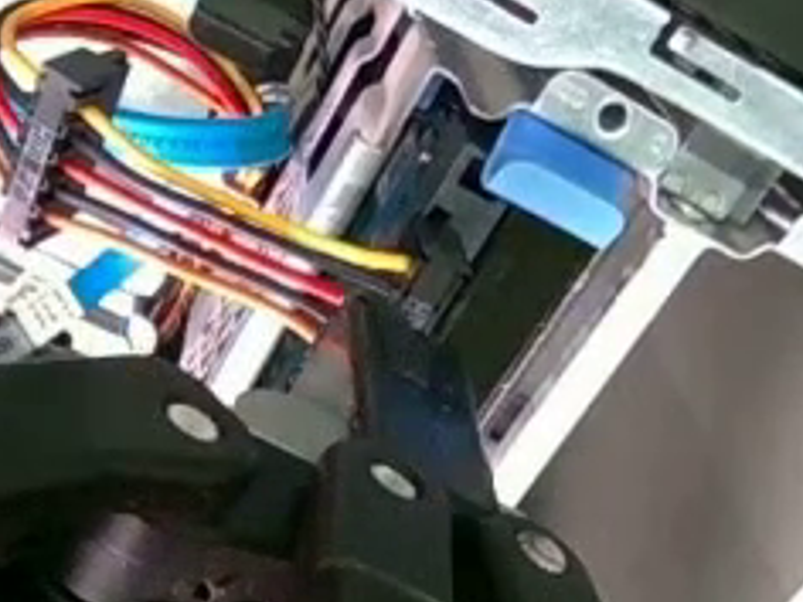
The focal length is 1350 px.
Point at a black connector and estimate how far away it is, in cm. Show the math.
Pixel: (79, 79)
Opposite edges: (23, 239), (93, 51)
Apparent size = √((93 − 23)² + (239 − 51)²) = 201 px
Physical size ≈ 2.5 cm
Distance from the camera = focal length × physical size ÷ apparent size = 1350 × 2.5 ÷ 201 = 16.8 cm
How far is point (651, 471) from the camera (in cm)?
27.6
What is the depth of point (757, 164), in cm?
16.1
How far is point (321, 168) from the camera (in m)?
0.185
